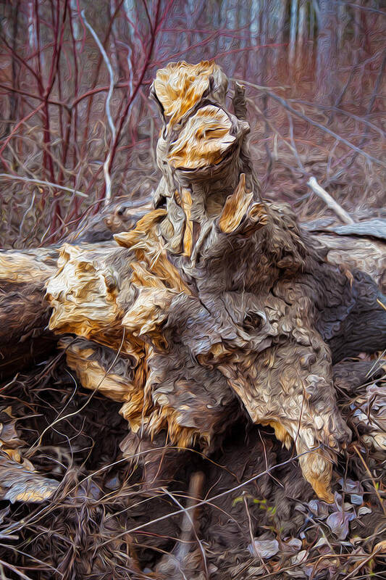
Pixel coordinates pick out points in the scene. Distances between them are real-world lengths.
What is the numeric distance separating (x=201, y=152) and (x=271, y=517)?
4.57 feet

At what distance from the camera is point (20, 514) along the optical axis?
157cm

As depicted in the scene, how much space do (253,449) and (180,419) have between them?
0.42 metres

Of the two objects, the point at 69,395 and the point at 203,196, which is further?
the point at 69,395

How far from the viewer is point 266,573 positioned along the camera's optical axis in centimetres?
150

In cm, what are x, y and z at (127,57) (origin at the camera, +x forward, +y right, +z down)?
(383, -57, -203)

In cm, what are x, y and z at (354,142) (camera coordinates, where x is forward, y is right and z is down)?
(480, 176, -161)

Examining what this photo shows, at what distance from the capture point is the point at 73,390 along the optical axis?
2.04 m

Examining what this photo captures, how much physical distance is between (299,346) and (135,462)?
82 cm

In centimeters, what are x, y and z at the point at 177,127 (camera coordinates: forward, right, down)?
(150, -5, -56)

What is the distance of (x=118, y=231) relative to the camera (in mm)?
2219

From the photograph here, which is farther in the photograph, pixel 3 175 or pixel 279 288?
pixel 3 175

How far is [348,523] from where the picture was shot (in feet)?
5.22

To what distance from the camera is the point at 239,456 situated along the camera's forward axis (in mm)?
1907

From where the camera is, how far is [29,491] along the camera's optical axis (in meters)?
1.57

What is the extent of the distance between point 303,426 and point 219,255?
697 mm

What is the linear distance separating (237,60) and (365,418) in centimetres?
453

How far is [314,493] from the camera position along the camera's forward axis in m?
1.72

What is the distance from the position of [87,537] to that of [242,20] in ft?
19.6

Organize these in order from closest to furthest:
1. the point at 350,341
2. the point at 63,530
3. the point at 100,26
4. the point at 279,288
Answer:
the point at 63,530, the point at 279,288, the point at 350,341, the point at 100,26

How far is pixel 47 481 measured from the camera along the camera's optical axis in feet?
5.29

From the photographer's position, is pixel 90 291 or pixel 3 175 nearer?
pixel 90 291

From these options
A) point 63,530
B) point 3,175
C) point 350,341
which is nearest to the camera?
point 63,530
